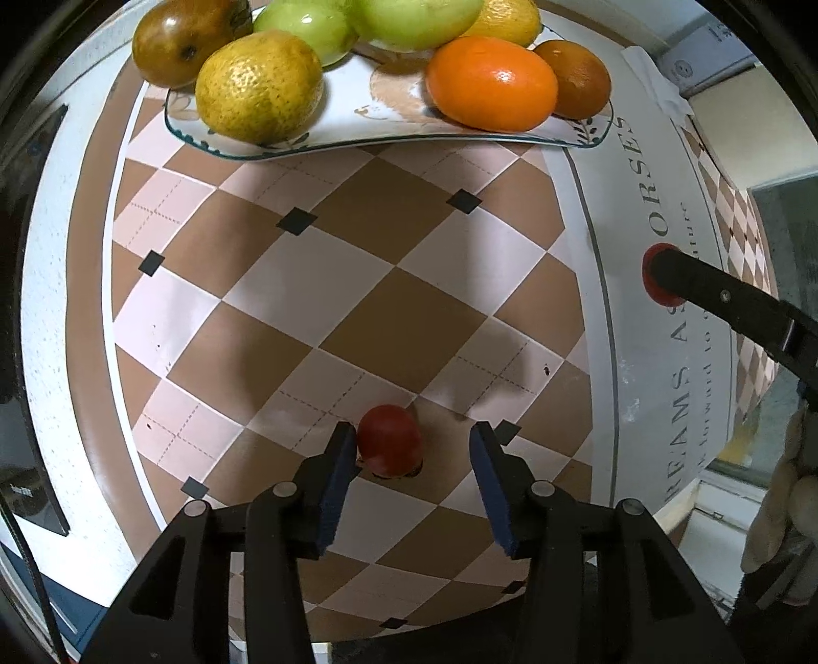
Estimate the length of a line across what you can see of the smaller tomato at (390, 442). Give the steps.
Real size ≈ 3.1 cm
Edge pixels: (388, 404), (392, 478)
Apparent size = sqrt((392 - 388)^2 + (478 - 404)^2) = 74 px
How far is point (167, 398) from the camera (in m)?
0.119
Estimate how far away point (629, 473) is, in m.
0.171
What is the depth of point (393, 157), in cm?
13.7
